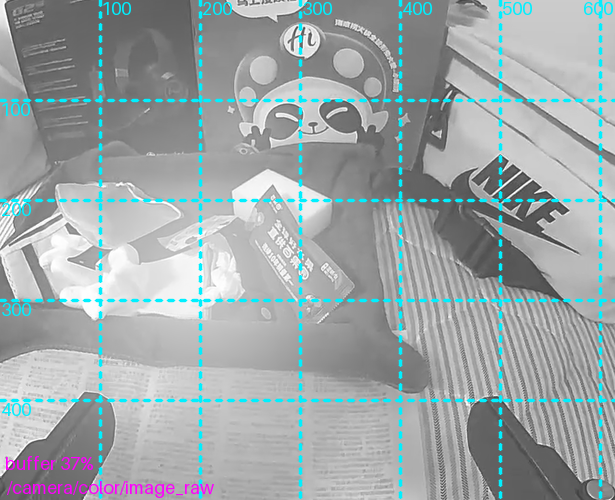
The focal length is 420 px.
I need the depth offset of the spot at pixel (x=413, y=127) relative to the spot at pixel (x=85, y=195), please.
about 5.7 centimeters
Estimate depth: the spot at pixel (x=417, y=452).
about 24.5 centimeters
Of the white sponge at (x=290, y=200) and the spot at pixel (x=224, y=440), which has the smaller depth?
the spot at pixel (x=224, y=440)
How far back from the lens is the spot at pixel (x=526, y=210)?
about 33.6 centimeters
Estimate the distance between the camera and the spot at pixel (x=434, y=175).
about 41.9 centimeters
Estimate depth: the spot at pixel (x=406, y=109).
about 38.7 centimeters
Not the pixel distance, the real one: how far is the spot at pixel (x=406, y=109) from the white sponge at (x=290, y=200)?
about 14.8 centimeters
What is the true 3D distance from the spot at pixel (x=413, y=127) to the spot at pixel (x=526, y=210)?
about 14.0 centimeters
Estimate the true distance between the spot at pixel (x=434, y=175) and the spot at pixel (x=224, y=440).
about 32.3 centimeters
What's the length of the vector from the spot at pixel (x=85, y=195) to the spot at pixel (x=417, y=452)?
about 34.7 centimeters
